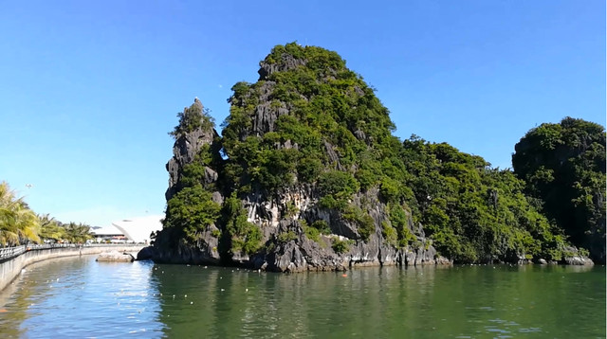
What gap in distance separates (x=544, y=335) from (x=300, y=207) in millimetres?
39963

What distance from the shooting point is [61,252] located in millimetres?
73812

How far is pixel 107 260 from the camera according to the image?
2539 inches

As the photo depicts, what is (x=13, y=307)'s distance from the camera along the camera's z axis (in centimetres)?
2397

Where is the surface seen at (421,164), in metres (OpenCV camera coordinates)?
(19.60, -0.87, 75.31)

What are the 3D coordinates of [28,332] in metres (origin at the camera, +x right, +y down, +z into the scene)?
(-10.92, 6.51, 18.05)

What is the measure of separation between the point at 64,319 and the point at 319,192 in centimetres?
3856

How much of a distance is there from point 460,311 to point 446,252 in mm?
42735

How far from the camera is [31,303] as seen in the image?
2545 centimetres

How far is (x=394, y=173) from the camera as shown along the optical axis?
225 ft

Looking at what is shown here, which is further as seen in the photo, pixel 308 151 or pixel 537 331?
pixel 308 151

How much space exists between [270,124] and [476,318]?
45.1 m

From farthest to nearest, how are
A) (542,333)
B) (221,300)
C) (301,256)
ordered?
1. (301,256)
2. (221,300)
3. (542,333)

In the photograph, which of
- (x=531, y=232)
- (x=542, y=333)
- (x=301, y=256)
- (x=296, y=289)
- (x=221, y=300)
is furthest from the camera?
(x=531, y=232)

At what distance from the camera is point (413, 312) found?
2362 cm

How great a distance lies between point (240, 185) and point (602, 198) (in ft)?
193

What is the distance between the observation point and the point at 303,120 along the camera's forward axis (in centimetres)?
6488

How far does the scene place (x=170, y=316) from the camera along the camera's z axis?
72.3 feet

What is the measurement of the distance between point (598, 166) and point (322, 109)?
48972 millimetres

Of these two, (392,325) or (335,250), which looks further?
(335,250)

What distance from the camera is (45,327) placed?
1931cm

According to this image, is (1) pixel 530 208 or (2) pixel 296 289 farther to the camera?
(1) pixel 530 208

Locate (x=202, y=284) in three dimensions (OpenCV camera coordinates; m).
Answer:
(-8.07, 9.21, 36.25)
